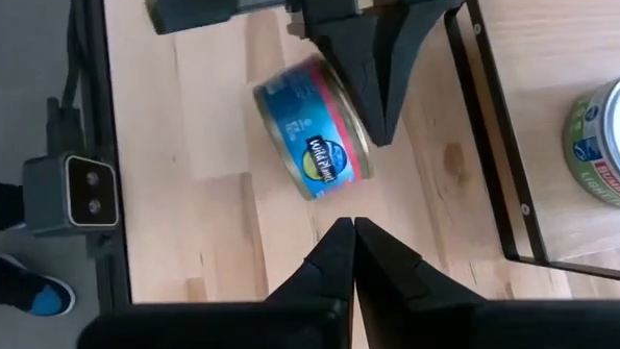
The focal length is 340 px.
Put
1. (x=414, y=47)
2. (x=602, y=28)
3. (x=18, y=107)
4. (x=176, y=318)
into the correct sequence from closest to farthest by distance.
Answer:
(x=176, y=318)
(x=414, y=47)
(x=602, y=28)
(x=18, y=107)

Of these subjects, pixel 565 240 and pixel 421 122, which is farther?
pixel 421 122

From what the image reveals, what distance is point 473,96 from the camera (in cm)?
26.6

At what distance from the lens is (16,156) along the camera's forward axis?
3.564 ft

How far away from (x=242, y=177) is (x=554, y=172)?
8.38 inches

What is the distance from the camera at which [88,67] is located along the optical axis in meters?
0.263

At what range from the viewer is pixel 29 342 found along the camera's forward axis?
3.268 ft

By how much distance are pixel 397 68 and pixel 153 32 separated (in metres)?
0.206

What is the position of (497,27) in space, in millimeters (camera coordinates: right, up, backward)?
(130, 102, -229)

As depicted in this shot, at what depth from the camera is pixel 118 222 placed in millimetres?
235

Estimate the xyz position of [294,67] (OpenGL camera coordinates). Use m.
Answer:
(-0.008, 0.059, -0.186)

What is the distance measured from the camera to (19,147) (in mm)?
1090

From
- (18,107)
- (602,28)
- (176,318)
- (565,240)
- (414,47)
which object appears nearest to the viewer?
(176,318)

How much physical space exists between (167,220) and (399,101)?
0.180 meters

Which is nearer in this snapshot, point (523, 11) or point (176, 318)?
point (176, 318)

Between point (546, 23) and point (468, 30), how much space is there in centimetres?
5.4

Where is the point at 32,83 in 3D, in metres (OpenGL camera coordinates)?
(-0.894, 0.293, -1.122)

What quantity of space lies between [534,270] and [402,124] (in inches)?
5.81

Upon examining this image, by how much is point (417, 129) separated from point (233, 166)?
0.469ft

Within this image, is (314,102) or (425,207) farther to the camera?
(425,207)

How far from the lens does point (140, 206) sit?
0.249 metres

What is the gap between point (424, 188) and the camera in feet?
0.835

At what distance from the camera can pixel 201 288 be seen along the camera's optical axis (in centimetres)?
24.0
